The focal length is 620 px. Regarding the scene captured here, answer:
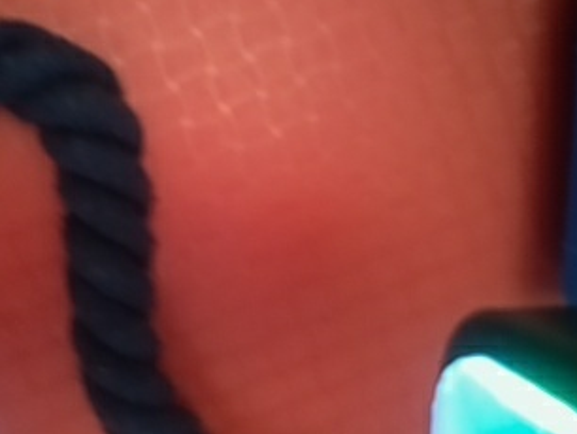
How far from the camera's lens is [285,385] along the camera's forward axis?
139 mm

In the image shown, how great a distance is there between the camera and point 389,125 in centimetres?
13.7

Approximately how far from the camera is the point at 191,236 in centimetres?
13.0

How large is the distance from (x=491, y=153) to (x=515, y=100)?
1.3 centimetres

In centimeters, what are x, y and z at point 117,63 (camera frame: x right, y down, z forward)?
(-3.4, -3.1, 12.2)

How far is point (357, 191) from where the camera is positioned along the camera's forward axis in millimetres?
137

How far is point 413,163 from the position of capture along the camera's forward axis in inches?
5.47

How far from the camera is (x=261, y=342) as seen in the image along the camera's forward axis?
137 millimetres

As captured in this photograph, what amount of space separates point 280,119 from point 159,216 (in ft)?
0.106

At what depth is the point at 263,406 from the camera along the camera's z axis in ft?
0.456

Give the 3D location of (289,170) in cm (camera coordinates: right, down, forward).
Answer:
(0.0, -1.0, 13.3)

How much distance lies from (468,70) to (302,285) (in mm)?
59

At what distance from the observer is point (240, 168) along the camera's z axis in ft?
0.427

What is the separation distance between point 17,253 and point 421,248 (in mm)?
87

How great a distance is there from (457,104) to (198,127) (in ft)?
0.186

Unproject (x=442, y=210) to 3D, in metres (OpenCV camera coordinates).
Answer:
(0.034, -0.001, 0.142)

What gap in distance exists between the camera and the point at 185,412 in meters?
0.127
